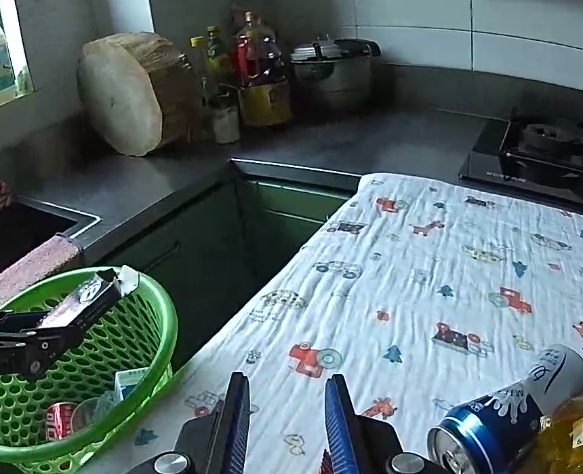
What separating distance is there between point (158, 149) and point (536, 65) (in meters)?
0.966

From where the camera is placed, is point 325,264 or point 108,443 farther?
point 325,264

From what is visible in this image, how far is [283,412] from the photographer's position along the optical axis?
292 mm

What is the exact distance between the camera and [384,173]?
656 mm

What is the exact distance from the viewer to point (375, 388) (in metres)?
0.301

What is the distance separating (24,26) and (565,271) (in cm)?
123.7

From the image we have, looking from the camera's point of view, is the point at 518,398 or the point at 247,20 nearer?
the point at 518,398

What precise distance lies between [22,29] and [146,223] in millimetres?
707

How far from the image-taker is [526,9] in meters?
0.801

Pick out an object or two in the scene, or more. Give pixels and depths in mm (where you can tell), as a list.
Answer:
- table cloth (487,282): 396 mm
- glue box (87,299)
- blue can (508,417): 190 mm

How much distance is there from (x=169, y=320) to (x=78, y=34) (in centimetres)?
100.4

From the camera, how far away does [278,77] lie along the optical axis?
929 millimetres

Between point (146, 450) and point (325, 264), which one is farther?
point (325, 264)

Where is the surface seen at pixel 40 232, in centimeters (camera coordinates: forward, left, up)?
(79.6, 54.7, 2.2)

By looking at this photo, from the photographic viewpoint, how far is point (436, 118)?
0.982 metres

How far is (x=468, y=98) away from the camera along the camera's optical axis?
995mm

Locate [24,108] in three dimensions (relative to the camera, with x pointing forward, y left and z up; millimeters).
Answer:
(885, 681, 350)

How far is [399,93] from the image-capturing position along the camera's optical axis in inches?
43.17
